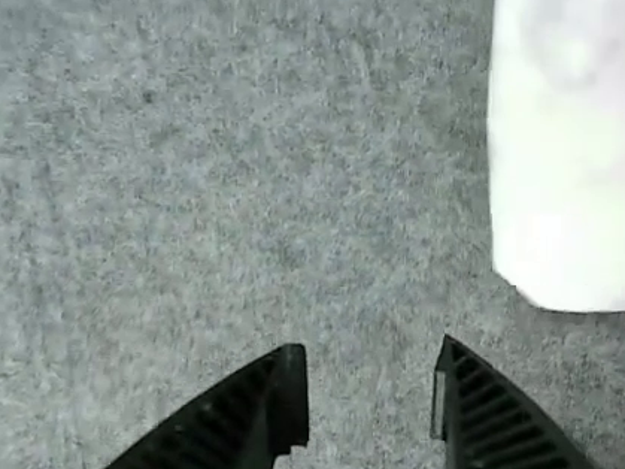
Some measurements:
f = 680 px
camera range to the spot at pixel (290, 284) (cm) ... 24.4
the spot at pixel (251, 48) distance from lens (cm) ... 23.4
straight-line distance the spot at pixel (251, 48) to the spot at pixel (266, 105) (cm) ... 1.9
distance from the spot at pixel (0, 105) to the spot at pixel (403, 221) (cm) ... 14.5
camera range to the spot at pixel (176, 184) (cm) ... 24.1
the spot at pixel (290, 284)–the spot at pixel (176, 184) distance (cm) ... 5.3
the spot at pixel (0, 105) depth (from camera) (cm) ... 23.9
